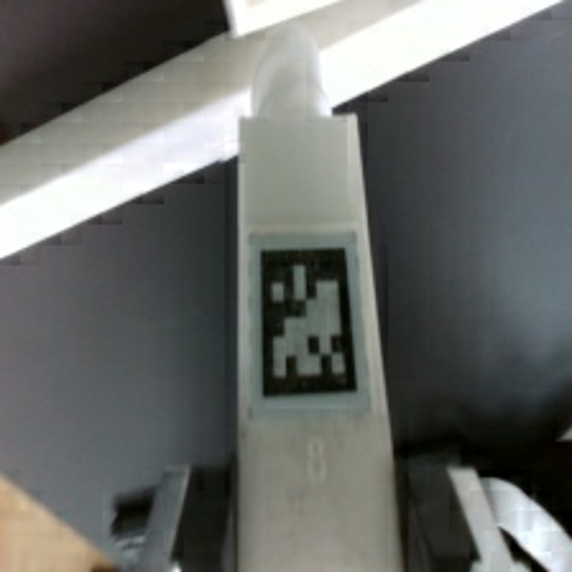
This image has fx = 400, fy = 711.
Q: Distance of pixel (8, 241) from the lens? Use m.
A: approximately 0.22 m
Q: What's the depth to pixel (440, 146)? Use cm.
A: approximately 26 cm
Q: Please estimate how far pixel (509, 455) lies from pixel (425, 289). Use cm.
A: approximately 29 cm
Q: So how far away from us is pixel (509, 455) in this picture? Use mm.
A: approximately 531 mm
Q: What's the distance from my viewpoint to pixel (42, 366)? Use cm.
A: approximately 34 cm
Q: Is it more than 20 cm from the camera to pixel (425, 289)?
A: yes
